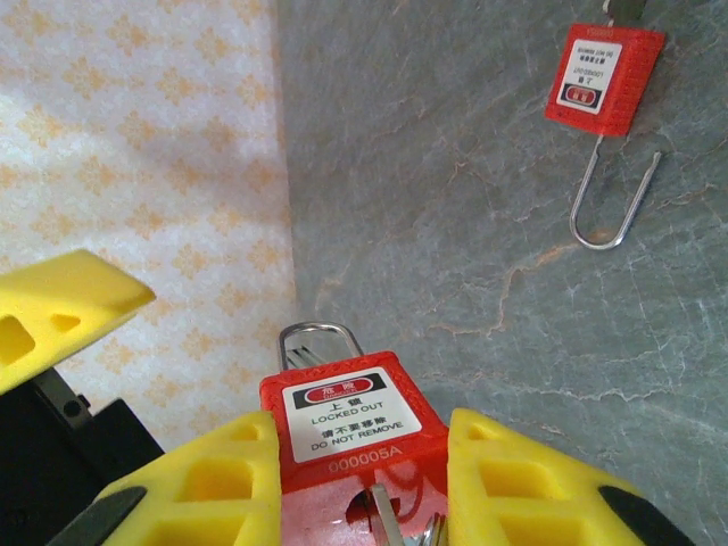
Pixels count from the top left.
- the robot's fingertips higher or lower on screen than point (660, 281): lower
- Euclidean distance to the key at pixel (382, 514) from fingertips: 1.5 centimeters
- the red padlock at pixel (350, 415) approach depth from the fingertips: 0.6 centimeters
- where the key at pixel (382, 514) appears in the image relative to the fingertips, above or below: below
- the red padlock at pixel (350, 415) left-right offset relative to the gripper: 0.4 centimeters to the left
